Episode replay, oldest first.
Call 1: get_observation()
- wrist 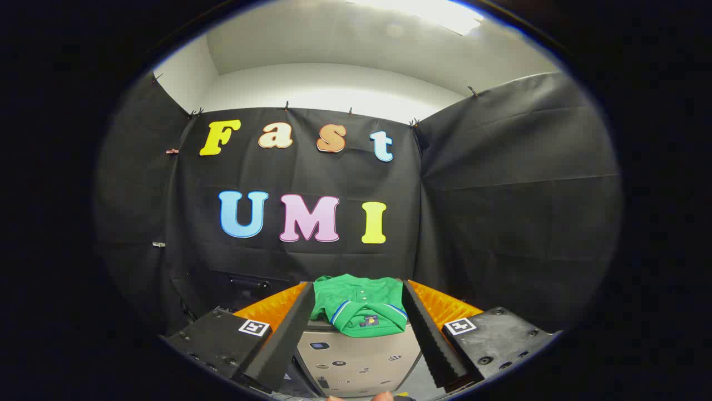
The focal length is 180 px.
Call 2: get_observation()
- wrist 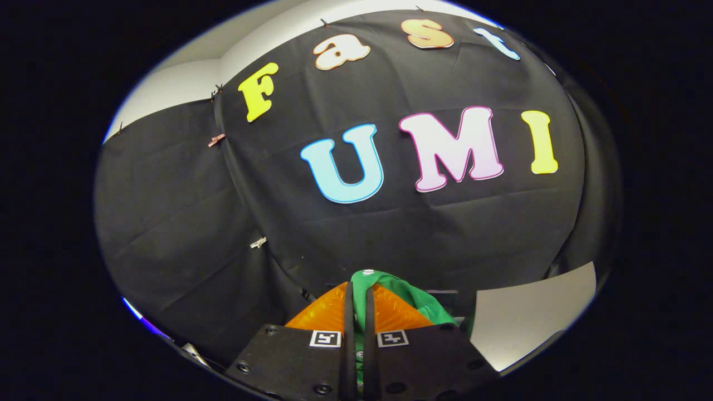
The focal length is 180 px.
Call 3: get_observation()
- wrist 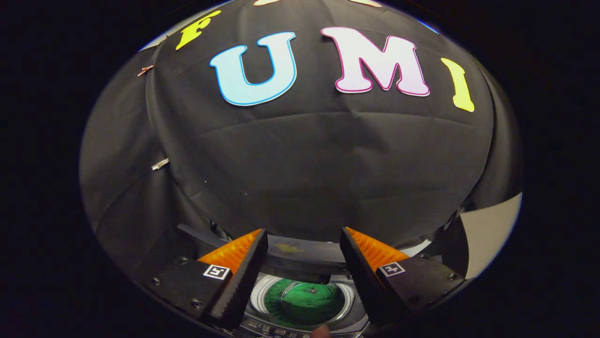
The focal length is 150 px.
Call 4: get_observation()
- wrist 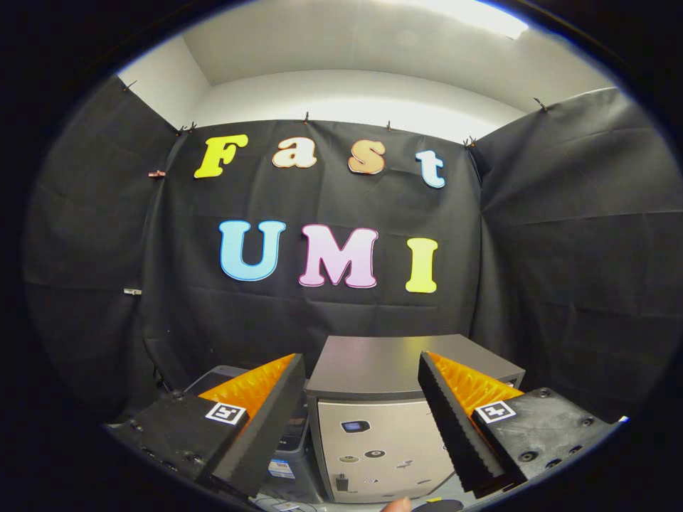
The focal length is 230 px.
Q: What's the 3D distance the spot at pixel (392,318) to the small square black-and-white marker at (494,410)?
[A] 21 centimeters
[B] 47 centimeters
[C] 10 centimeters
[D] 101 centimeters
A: D
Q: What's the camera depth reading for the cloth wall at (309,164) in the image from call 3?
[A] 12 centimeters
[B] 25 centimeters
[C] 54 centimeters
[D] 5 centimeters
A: C
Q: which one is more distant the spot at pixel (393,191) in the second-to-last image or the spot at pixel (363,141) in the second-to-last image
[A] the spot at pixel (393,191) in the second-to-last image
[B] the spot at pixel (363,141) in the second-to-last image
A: A
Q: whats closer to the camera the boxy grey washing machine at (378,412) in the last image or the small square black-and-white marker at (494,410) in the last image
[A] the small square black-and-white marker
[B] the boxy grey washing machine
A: A
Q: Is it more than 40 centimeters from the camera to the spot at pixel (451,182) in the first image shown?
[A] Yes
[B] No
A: A
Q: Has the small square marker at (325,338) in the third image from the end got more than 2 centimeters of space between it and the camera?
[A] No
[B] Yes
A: B
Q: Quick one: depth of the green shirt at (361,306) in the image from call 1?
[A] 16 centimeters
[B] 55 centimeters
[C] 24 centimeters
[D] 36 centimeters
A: D
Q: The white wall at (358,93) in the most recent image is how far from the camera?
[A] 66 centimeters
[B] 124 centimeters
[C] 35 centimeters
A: B
